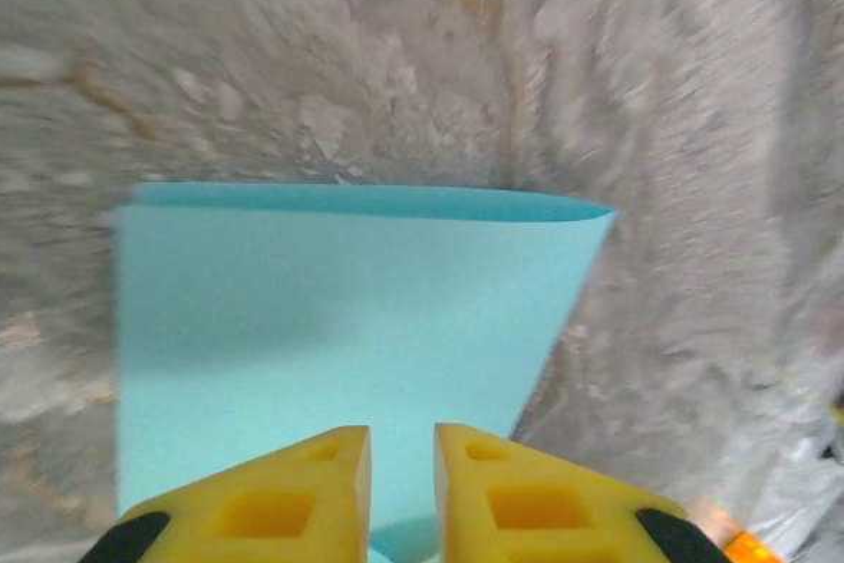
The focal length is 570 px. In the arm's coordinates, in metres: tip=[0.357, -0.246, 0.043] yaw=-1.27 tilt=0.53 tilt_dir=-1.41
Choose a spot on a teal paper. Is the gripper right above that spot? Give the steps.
Teal paper: at (290, 313)
Spot straight below the gripper: (330, 359)
Gap right in the image ≈ -0.007 m
Gap up in the image ≈ 0.014 m
Image right, in the arm's axes = (cos(yaw), sin(yaw)) = (cos(-1.27), sin(-1.27)) = (0.296, -0.955)
Image up, in the arm's axes = (-sin(yaw), cos(yaw)) = (0.955, 0.296)
Move = gap right × image right + gap up × image up = -0.007 × (0.296, -0.955) + 0.014 × (0.955, 0.296) = (0.011, 0.011) m
Target = tip + move = (0.357, -0.246) + (0.011, 0.011) = (0.368, -0.235) m
Distance to move = √(0.011² + 0.011²) = 0.016 m
Lined up (within 0.02 m)? 0.016 < 0.02, so yes
